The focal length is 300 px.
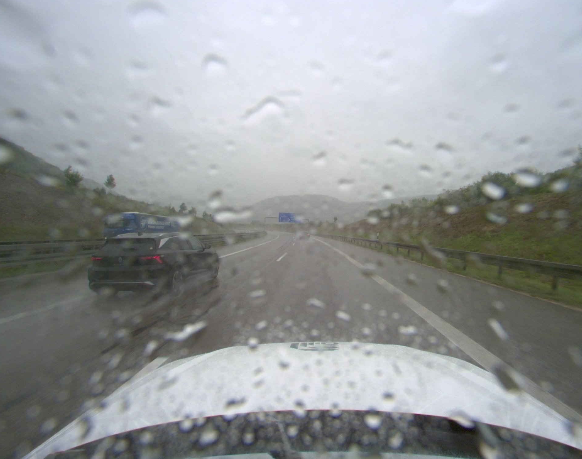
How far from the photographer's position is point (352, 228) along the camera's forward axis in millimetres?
66411

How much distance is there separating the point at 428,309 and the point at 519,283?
4326 millimetres

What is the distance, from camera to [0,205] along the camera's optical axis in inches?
1670

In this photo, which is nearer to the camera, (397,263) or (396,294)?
(396,294)

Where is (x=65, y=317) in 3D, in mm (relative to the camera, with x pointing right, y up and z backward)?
(-3680, -1435, -5139)

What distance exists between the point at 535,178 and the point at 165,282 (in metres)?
21.8

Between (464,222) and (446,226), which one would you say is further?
(446,226)

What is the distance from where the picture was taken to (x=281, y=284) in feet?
27.6

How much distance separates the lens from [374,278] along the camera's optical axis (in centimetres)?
909

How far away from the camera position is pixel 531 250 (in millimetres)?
11396

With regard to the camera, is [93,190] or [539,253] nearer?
[539,253]

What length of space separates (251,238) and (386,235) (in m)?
30.9

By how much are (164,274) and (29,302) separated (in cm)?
206

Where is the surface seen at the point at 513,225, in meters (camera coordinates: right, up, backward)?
(11.80, 0.19, -14.91)

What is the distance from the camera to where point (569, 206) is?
13159 mm

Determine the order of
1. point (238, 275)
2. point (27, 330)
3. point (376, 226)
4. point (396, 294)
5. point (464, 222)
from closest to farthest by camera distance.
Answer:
point (27, 330), point (396, 294), point (238, 275), point (464, 222), point (376, 226)

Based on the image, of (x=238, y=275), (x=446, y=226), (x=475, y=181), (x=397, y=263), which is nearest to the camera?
(x=238, y=275)

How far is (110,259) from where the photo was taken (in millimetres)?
5427

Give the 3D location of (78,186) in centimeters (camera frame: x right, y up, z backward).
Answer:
(-4416, 889, -6523)

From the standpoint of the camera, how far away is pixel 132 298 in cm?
544

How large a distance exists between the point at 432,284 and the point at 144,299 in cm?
688

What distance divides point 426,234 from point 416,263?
521 inches

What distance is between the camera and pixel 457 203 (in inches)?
1081
